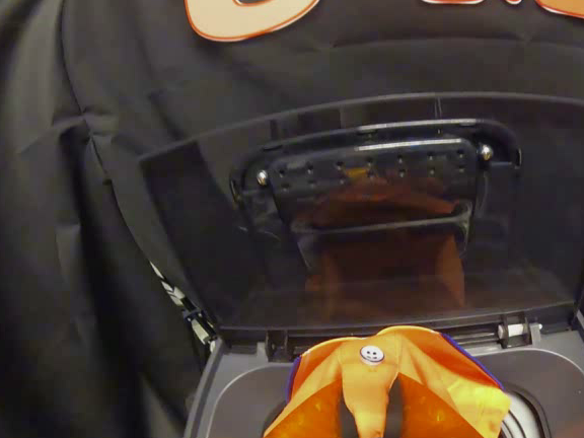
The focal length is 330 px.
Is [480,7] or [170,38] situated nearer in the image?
[480,7]

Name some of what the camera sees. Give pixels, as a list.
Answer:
- orange garment [382, 402]

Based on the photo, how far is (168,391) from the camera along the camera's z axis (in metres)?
0.822

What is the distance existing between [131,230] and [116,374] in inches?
14.97

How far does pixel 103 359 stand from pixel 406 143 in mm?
758

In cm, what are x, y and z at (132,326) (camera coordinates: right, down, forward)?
(-42.8, 29.6, 74.6)

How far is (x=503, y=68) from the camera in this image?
0.423 m

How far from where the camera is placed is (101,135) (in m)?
0.610

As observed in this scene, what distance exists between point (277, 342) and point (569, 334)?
0.932 feet

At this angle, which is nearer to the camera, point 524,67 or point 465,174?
point 465,174

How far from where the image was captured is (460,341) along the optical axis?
249 millimetres

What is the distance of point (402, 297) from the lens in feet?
0.865

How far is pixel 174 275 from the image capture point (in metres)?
0.781

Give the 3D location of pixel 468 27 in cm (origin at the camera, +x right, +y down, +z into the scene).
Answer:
(25.9, -37.5, 40.4)

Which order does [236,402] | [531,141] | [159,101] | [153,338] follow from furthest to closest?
[153,338] > [159,101] > [236,402] > [531,141]

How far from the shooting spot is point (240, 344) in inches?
12.86

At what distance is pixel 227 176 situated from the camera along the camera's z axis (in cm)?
24.9

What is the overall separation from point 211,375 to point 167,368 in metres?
0.667
